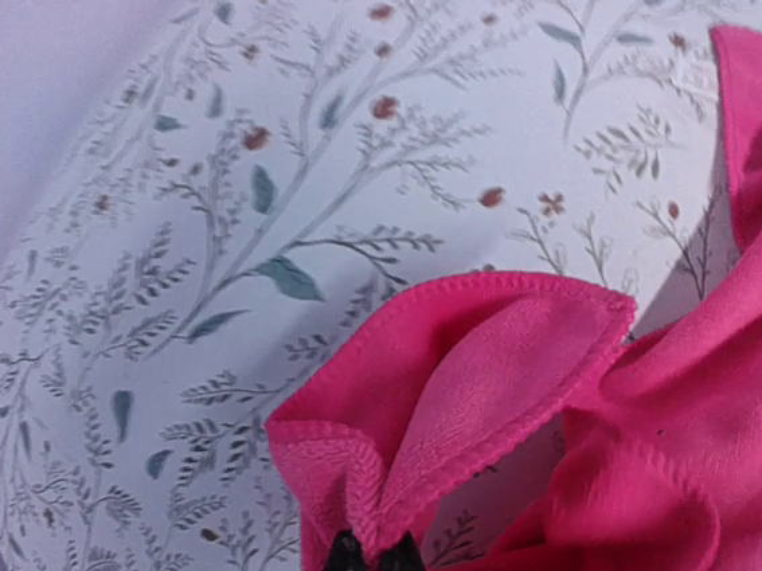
Q: my fingertips and the pink towel @ <664, 536>, less than 70 mm apart?
A: Nope.
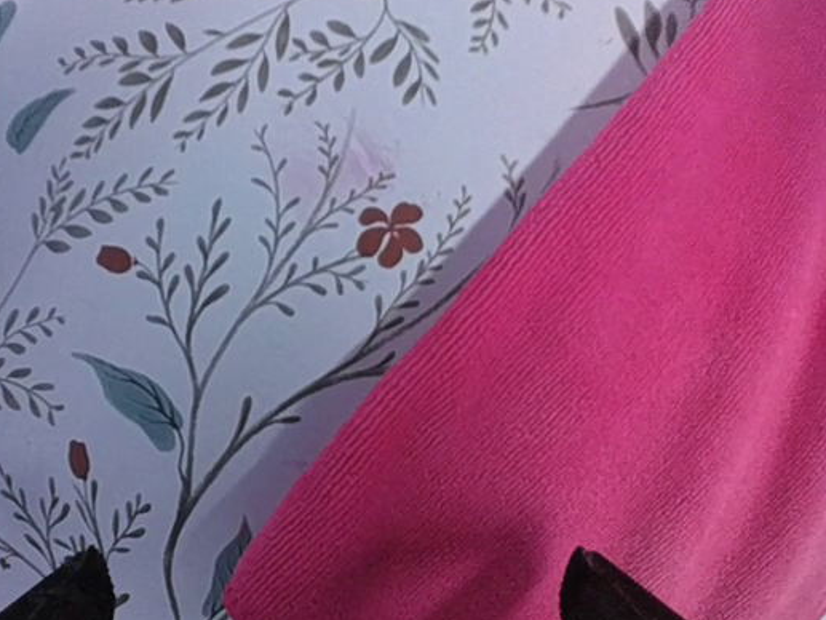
Q: my fingertips and the pink towel @ <630, 393>, less than 100 mm apart?
A: Yep.
